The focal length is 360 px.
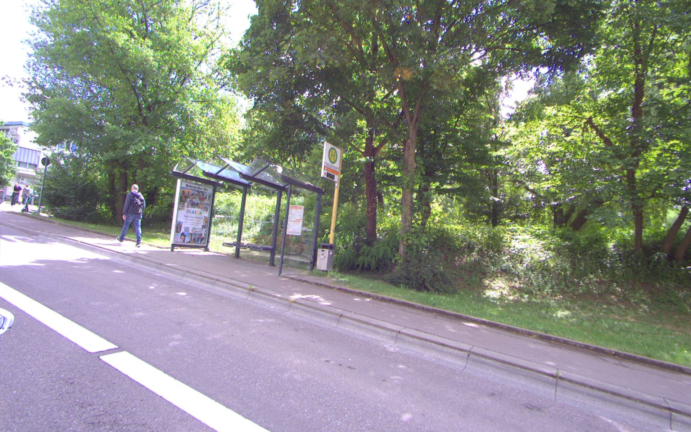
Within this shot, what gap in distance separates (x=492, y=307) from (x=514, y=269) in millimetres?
3455

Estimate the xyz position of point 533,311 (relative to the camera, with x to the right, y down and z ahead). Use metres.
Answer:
(4.55, 2.00, 8.64)

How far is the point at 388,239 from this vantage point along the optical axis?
40.9ft

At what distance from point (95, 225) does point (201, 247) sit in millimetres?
8632

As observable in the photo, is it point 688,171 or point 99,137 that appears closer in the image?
point 688,171

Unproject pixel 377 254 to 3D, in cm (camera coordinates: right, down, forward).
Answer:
(101, 93, 1183)

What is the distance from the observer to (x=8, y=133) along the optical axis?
49365mm

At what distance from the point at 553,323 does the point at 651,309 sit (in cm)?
392

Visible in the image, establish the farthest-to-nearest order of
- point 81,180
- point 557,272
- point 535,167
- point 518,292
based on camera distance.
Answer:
1. point 535,167
2. point 81,180
3. point 557,272
4. point 518,292

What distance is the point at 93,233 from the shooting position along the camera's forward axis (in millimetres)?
13573

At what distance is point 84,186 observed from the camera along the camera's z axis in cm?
1846

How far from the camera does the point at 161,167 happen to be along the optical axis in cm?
1581

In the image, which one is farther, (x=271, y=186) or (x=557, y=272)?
(x=557, y=272)

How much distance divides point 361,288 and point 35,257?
726 centimetres

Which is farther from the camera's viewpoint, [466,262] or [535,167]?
[535,167]

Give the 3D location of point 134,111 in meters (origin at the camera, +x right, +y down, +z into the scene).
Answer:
(-9.47, -4.90, 15.78)

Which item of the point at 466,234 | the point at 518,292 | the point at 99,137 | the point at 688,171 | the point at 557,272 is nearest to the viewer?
the point at 688,171

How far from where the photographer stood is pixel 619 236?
1221 cm

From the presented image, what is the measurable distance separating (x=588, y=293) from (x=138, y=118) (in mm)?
18441

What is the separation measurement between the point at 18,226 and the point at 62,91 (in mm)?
5744

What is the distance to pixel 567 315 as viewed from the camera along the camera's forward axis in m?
8.41

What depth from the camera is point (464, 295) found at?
32.8 feet

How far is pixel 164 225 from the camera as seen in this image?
20.2m
